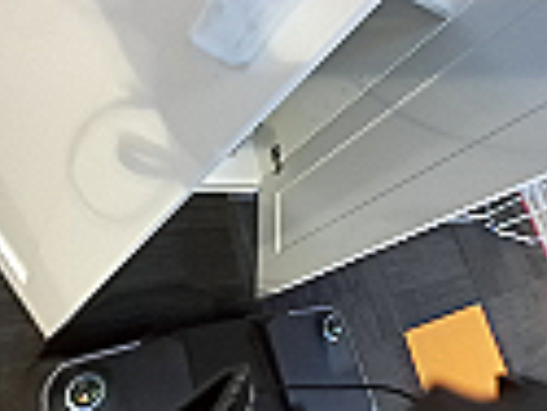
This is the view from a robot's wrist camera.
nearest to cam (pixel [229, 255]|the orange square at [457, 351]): pixel [229, 255]
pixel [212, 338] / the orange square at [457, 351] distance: 116.3 centimeters
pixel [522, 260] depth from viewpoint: 216.2 centimeters
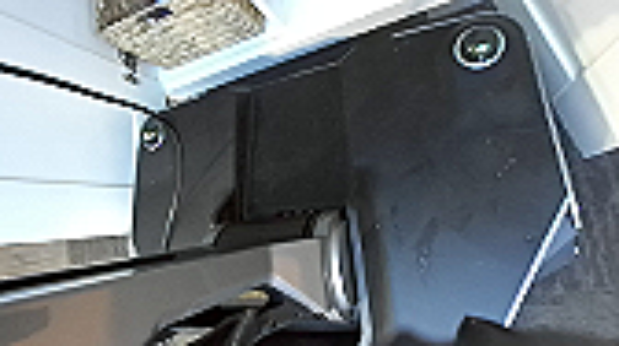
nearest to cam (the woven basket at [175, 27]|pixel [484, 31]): pixel [484, 31]
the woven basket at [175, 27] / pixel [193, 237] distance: 42.3 centimeters
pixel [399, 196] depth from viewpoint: 40.3 centimeters
